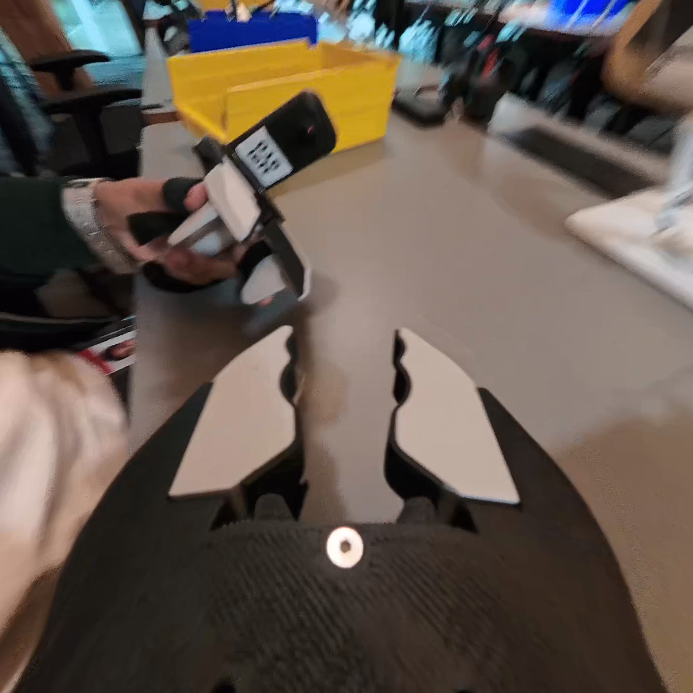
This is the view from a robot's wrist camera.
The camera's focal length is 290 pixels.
If I'm looking through this camera, how far away is the grey table at (450,262) (m)?
=> about 0.308 meters
Estimate the true distance between the grey table at (450,262) and the blue box at (251,30). Answer in m.
=> about 0.741 meters
Could you estimate how far the spot at (335,98) is from the camera (m)?
=> about 0.412 meters
How far are the spot at (90,485) and the spot at (414,230) from each other (m)?
=> about 0.380 meters
How far is the blue box at (251,30) from where the picture was taken (m)?
=> about 0.625 meters
Can you tell how far the spot at (90,485) is from the camera (m)?
=> about 0.209 meters
Say the depth of the spot at (56,399). Answer in m.
=> about 0.230 meters
What's the z-distance of the spot at (414,230) from the camera (m)?
=> about 0.344 meters
